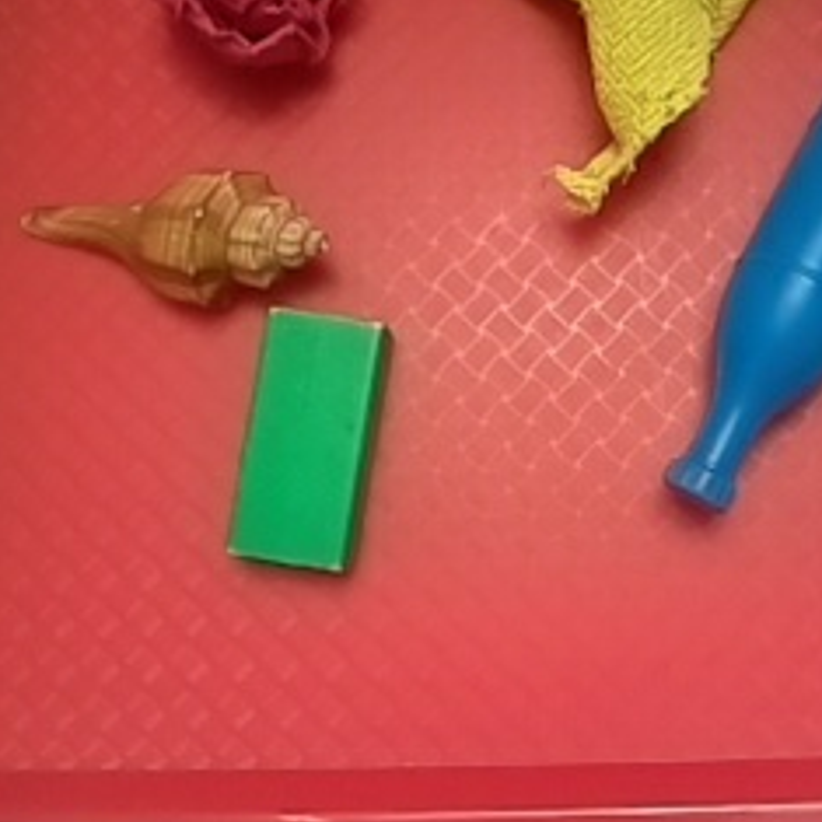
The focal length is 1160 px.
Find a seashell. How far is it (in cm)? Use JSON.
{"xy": [201, 239], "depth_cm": 27.1}
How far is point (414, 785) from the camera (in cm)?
28.2
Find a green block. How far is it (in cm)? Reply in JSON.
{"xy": [313, 438], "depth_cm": 28.1}
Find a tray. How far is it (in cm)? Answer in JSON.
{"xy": [508, 764], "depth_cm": 28.5}
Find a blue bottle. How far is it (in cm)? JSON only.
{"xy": [813, 285], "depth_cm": 27.1}
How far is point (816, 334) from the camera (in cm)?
27.3
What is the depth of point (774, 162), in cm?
29.8
